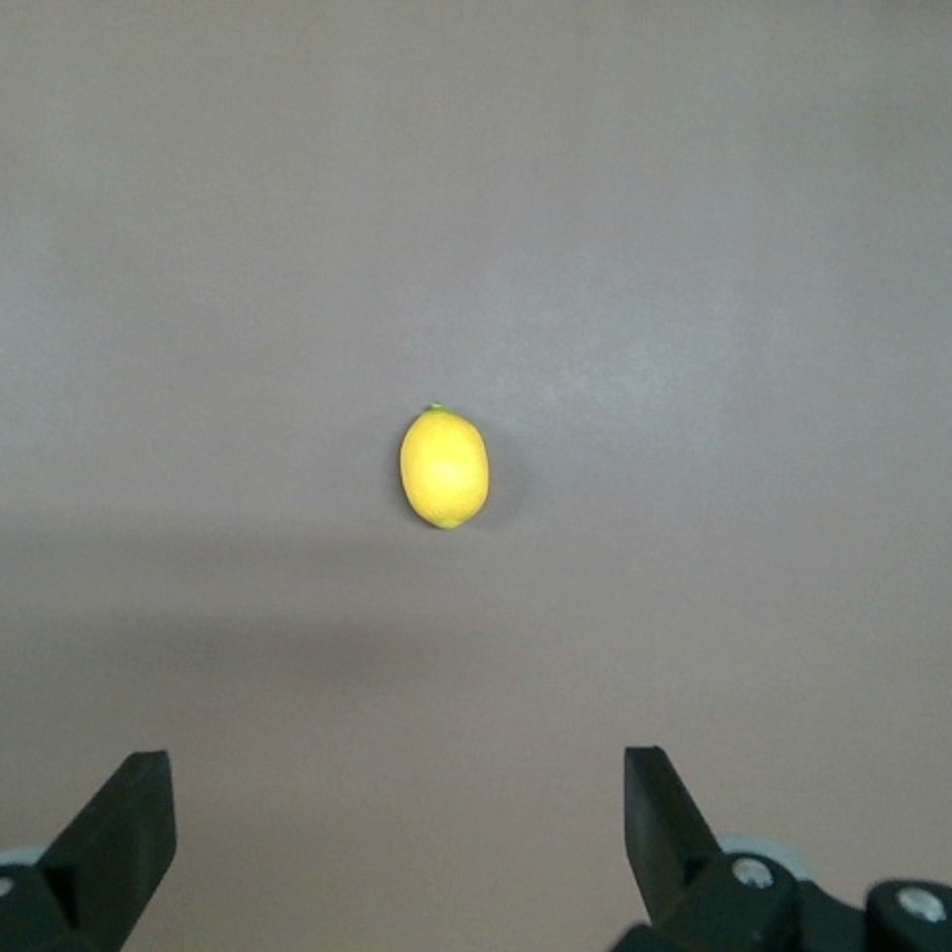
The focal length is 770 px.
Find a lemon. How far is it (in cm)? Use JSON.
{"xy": [443, 451], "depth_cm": 53.7}
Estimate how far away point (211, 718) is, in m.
0.61
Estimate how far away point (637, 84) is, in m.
0.58
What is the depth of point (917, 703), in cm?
60.3
